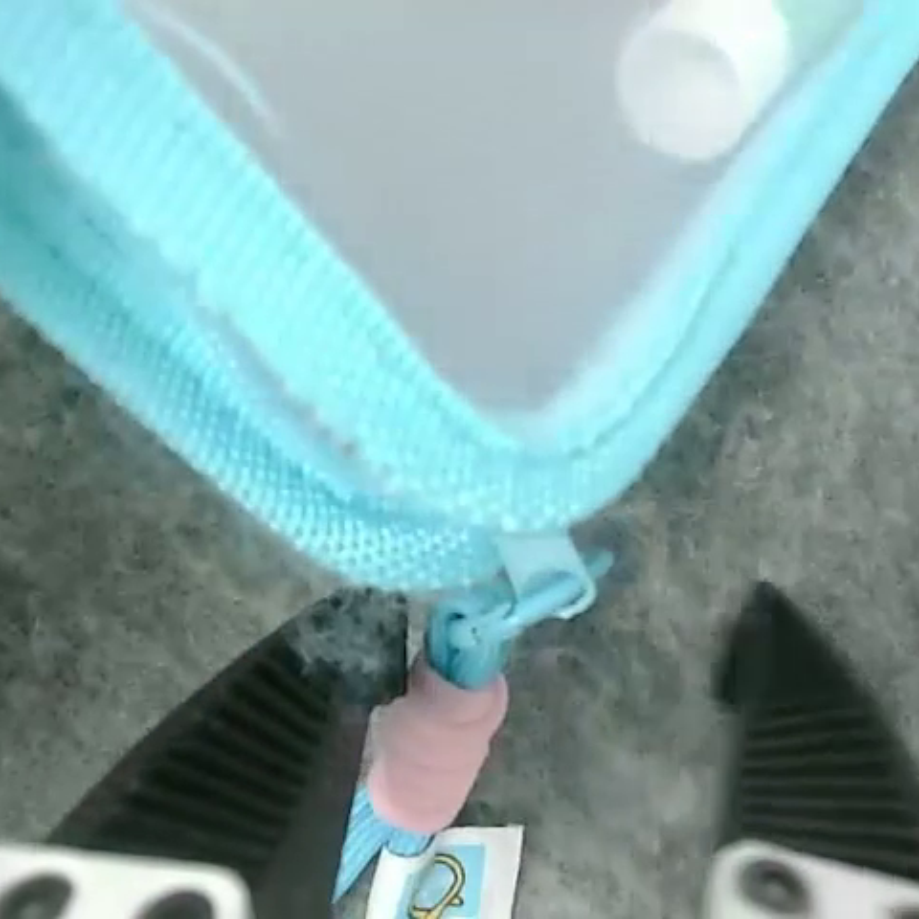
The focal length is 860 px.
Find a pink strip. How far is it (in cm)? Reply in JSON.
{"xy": [433, 736], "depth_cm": 12.2}
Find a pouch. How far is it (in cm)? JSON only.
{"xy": [385, 253], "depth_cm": 16.3}
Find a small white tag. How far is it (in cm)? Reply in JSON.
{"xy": [462, 879], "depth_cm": 15.9}
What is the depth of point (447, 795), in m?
0.129
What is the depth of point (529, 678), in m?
0.163
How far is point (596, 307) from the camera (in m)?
0.167
